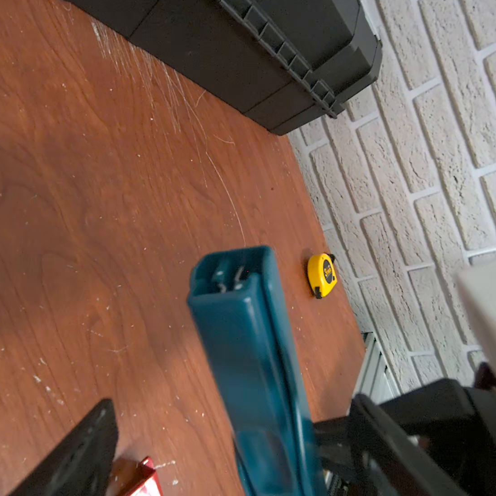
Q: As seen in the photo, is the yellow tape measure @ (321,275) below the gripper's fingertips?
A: no
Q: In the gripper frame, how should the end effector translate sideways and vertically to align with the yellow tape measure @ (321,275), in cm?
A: 12.6 centimeters right, then 17.0 centimeters down
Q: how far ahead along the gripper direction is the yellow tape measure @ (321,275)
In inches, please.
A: 12.4 inches
